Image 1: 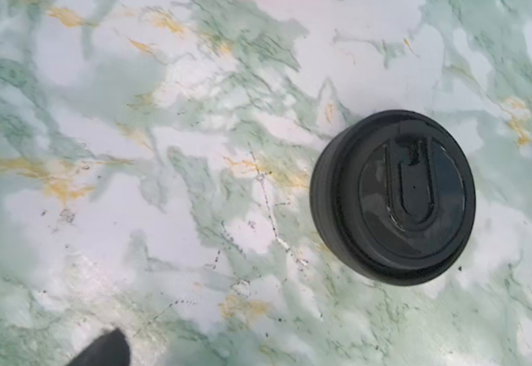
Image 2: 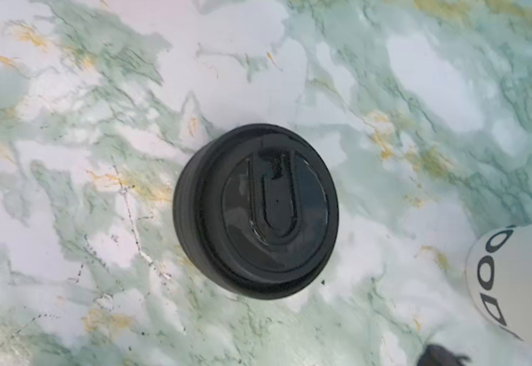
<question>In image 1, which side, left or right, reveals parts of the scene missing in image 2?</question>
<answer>left</answer>
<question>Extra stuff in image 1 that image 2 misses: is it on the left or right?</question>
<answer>left</answer>
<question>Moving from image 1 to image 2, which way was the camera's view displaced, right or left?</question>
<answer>right</answer>
